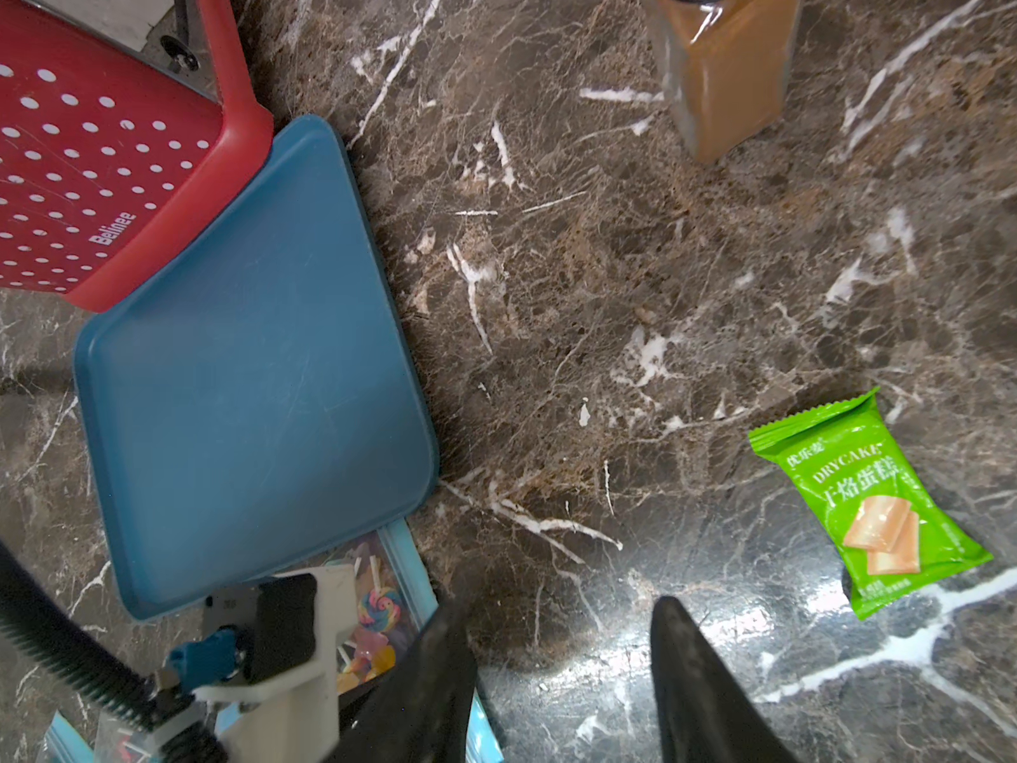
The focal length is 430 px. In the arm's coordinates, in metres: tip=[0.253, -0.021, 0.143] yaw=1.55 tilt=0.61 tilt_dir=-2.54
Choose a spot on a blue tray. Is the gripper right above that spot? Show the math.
Blue tray: at (260, 435)
Going straight down, the gripper lands at: (657, 490)
Gap right in the image ≈ -0.298 m
Gap up in the image ≈ 0.012 m
Image right, in the arm's axes = (cos(yaw), sin(yaw)) = (cos(1.55), sin(1.55)) = (0.021, 1.000)
Image up, in the arm's axes = (-sin(yaw), cos(yaw)) = (-1.000, 0.021)
Move = gap right · image right + gap up · image up = -0.298 · (0.021, 1.000) + 0.012 · (-1.000, 0.021) = (-0.018, -0.298) m
Goal = tip + move = (0.253, -0.021) + (-0.018, -0.298) = (0.235, -0.319) m
Distance to move = √((-0.018)² + (-0.298)²) = 0.299 m
Lined up (within 0.02 m)? 0.299 ≥ 0.02, so no
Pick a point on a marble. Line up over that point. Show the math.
Marble: at (925, 245)
Going straight down, the gripper lands at: (657, 490)
Gap right in the image ≈ 0.110 m
Gap up in the image ≈ 0.106 m
Image right, in the arm's axes = (cos(yaw), sin(yaw)) = (cos(1.55), sin(1.55)) = (0.021, 1.000)
Image up, in the arm's axes = (-sin(yaw), cos(yaw)) = (-1.000, 0.021)
Move = gap right · image right + gap up · image up = 0.110 · (0.021, 1.000) + 0.106 · (-1.000, 0.021) = (-0.104, 0.112) m
Goal = tip + move = (0.253, -0.021) + (-0.104, 0.112) = (0.149, 0.091) m
Distance to move = √((-0.104)² + 0.112²) = 0.153 m
Already lined up (within 0.02 m)? 0.153 ≥ 0.02, so no
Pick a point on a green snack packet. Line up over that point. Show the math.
Green snack packet: at (900, 544)
Going straight down, the gripper lands at: (657, 490)
Gap right in the image ≈ 0.097 m
Gap up in the image ≈ -0.008 m
Image right, in the arm's axes = (cos(yaw), sin(yaw)) = (cos(1.55), sin(1.55)) = (0.021, 1.000)
Image up, in the arm's axes = (-sin(yaw), cos(yaw)) = (-1.000, 0.021)
Move = gap right · image right + gap up · image up = 0.097 · (0.021, 1.000) + (-0.008) · (-1.000, 0.021) = (0.010, 0.097) m
Goal = tip + move = (0.253, -0.021) + (0.010, 0.097) = (0.263, 0.076) m
Distance to move = √(0.010² + 0.097²) = 0.098 m
Already lined up (within 0.02 m)? 0.098 ≥ 0.02, so no
